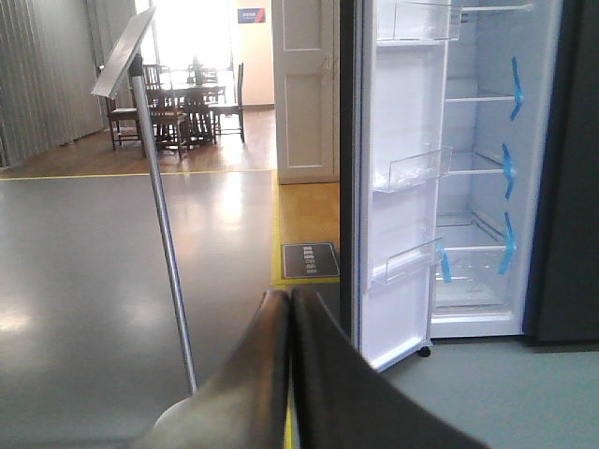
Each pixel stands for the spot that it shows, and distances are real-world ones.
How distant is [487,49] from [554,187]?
0.629 metres

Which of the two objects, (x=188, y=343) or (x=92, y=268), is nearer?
(x=188, y=343)

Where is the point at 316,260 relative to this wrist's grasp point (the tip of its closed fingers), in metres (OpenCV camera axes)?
(0.151, 0.270, 2.321)

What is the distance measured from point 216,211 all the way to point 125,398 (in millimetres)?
1937

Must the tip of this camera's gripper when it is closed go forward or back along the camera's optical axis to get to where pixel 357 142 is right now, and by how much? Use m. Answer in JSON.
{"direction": "forward", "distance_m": 1.076}

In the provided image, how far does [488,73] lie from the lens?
1.781 metres

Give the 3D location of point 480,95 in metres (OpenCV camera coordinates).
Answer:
(0.765, -0.430, 1.853)

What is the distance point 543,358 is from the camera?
1.570m

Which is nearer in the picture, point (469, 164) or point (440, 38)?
point (440, 38)

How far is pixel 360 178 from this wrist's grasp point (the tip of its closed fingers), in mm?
1120

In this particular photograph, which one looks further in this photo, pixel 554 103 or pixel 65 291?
pixel 65 291

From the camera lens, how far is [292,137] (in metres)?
4.007

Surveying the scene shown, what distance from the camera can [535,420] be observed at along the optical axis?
1310 mm

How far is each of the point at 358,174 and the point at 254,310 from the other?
0.982 meters

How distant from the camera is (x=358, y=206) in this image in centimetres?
124.2

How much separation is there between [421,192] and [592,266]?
659mm

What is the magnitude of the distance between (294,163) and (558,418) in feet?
9.874

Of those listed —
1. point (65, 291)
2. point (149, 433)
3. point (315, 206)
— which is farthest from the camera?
point (315, 206)

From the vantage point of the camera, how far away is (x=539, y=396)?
140.6 centimetres

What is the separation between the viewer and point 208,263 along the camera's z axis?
2.465m

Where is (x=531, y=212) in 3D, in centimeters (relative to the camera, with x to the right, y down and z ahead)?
(81.2, 3.0, 155.8)

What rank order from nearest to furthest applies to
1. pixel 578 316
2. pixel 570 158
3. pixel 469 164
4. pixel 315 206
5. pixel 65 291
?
pixel 570 158 < pixel 578 316 < pixel 469 164 < pixel 65 291 < pixel 315 206

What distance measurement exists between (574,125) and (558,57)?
21.0cm

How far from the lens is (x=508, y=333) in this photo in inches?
66.32

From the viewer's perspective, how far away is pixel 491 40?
1741mm

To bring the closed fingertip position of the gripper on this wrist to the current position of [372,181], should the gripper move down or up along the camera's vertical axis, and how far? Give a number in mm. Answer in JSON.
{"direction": "up", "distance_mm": 89}

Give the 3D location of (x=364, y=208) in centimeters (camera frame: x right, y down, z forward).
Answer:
(20.4, 1.2, 123.7)
